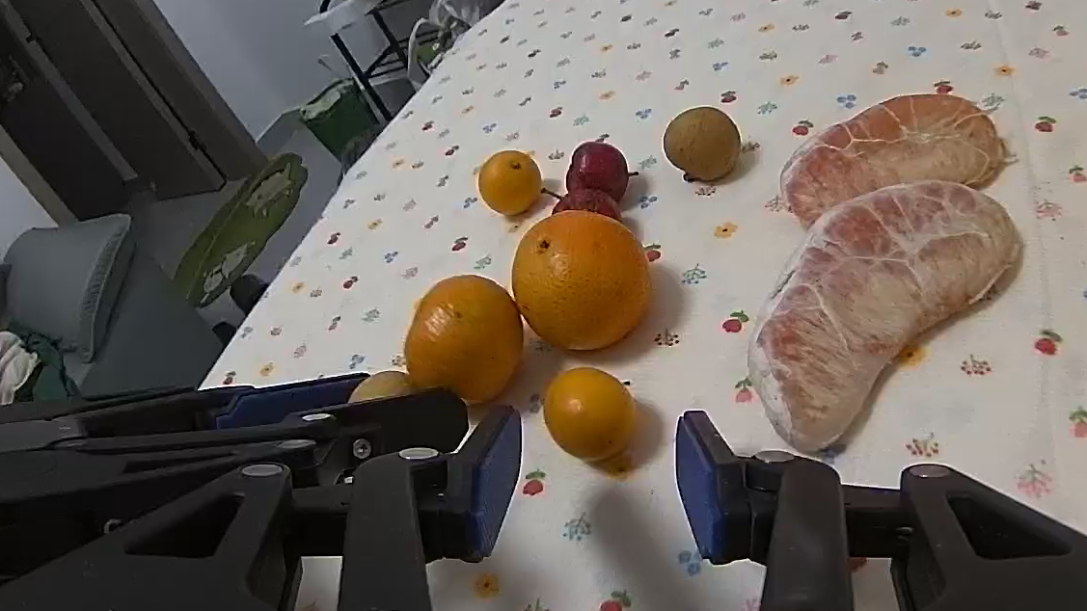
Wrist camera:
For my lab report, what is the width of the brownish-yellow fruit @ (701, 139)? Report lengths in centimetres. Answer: 2.7 centimeters
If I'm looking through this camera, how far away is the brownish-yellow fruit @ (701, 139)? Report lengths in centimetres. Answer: 24.5 centimeters
